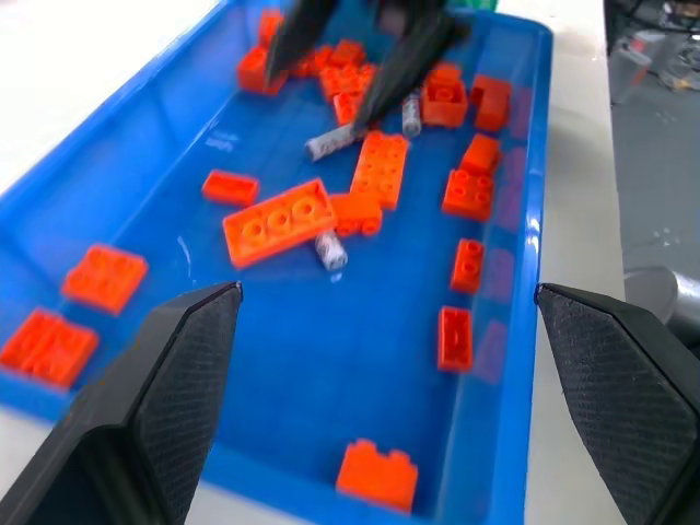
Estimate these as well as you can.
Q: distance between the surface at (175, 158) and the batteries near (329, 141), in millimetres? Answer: That's roughly 102 millimetres.
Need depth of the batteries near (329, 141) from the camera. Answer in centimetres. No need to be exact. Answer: 29 centimetres, roughly.
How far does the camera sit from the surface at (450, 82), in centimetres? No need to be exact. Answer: About 32 centimetres.
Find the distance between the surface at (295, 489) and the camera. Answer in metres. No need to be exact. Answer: 0.13 metres or so.
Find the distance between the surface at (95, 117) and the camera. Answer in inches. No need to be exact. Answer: Its depth is about 9 inches.
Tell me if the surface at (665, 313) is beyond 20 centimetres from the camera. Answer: Yes
